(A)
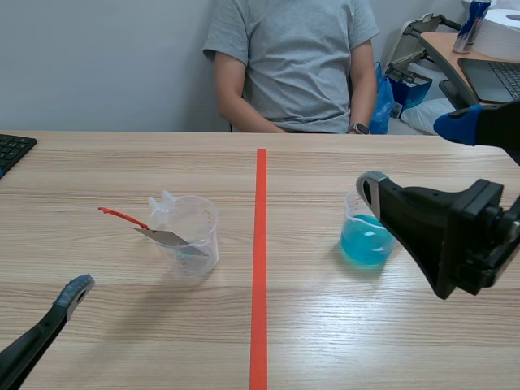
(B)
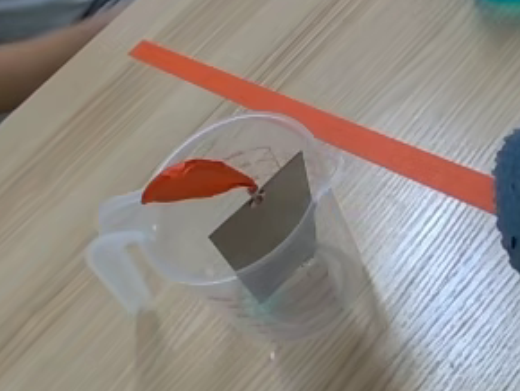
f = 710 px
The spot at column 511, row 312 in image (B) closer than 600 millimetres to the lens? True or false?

true

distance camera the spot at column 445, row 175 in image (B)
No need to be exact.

The spot at column 445, row 175 in image (B) sits about 392 millimetres away.

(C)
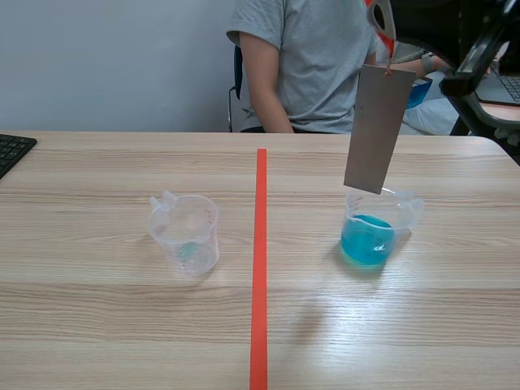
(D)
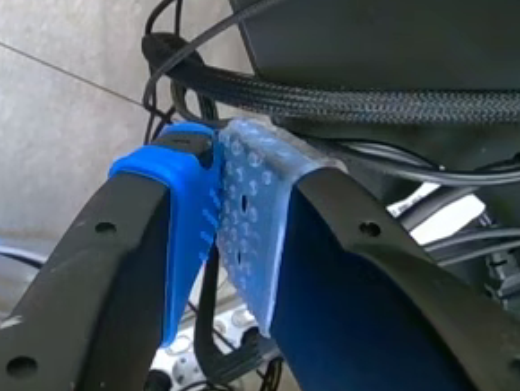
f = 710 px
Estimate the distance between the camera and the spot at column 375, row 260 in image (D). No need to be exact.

Approximately 83 millimetres.

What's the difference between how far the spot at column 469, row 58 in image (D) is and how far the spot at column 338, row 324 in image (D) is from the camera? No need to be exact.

About 248 millimetres further away.

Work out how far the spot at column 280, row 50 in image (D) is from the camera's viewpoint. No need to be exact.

It's 333 millimetres away.

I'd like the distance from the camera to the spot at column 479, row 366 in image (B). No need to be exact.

Looks like 323 millimetres.

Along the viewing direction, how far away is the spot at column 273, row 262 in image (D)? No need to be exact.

I'd estimate 108 millimetres.

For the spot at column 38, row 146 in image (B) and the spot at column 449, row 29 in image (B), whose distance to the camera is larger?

The spot at column 38, row 146 in image (B) is farther.

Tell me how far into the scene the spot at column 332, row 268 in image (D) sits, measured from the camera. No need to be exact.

I'd say 92 millimetres.

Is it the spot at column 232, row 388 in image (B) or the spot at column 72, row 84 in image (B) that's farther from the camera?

The spot at column 72, row 84 in image (B).

